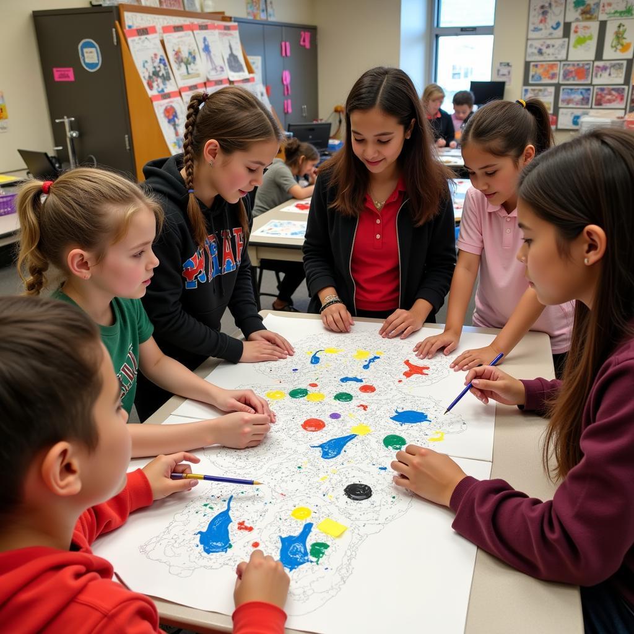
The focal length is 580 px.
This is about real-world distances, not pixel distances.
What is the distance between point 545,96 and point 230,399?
6346mm

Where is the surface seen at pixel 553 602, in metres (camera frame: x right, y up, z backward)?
(0.30, -0.36, -0.74)

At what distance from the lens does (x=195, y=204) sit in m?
1.39

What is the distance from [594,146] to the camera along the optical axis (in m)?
0.81

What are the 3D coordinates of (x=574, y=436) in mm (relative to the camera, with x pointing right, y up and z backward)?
(396, -184, -891)

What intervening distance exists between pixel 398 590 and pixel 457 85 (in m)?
7.41

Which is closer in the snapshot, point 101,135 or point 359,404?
point 359,404

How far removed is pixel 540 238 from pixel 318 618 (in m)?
0.61

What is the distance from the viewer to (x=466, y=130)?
1573mm

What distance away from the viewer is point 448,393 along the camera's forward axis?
1.24m

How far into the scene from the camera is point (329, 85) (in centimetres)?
704

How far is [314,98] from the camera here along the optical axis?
695 centimetres

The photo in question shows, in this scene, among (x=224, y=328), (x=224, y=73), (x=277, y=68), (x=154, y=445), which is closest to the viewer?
(x=154, y=445)

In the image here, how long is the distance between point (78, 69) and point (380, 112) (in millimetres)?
3001

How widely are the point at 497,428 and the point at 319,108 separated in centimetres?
666

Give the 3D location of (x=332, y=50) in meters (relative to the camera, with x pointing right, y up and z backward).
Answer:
(0.19, 3.21, -6.97)

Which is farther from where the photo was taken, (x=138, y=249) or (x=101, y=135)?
(x=101, y=135)

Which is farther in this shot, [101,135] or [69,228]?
[101,135]

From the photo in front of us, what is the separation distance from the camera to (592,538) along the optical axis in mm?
723

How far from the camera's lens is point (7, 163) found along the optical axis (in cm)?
373

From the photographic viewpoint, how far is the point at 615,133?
32.4 inches

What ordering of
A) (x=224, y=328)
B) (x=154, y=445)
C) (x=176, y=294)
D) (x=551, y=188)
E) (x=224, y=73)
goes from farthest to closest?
(x=224, y=73)
(x=224, y=328)
(x=176, y=294)
(x=154, y=445)
(x=551, y=188)

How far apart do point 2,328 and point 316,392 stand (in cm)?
77
